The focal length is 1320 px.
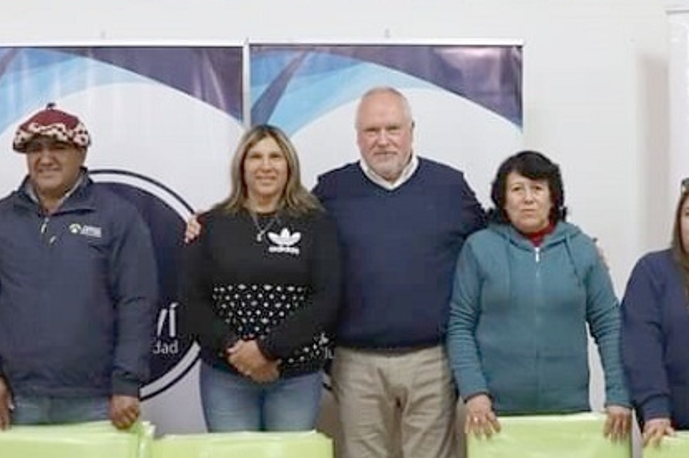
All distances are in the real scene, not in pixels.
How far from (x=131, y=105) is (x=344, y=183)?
2.73 feet

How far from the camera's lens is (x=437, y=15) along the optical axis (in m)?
4.43

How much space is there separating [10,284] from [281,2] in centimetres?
142

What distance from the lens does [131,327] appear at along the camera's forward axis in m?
3.53

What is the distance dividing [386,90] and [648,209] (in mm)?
1286

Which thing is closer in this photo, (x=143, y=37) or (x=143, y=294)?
(x=143, y=294)

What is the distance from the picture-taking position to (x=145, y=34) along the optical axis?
4.35m

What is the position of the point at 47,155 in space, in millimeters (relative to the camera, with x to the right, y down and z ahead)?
(-781, -194, 3518)

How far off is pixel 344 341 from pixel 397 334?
6.1 inches

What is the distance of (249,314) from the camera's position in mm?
3551

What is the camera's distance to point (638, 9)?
4490 millimetres

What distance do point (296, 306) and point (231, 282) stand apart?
7.3 inches

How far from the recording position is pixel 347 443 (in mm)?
3685

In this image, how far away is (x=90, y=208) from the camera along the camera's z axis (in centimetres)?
355

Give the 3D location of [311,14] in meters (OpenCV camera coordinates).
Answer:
(-0.11, -0.71, 4.40)

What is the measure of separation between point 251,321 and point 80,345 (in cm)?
45

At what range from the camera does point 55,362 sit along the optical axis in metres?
3.49

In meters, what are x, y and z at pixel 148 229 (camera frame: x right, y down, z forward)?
(-0.55, 0.00, 3.75)

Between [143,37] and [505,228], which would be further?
[143,37]

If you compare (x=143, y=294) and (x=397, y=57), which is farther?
(x=397, y=57)

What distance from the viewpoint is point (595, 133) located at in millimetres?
4485
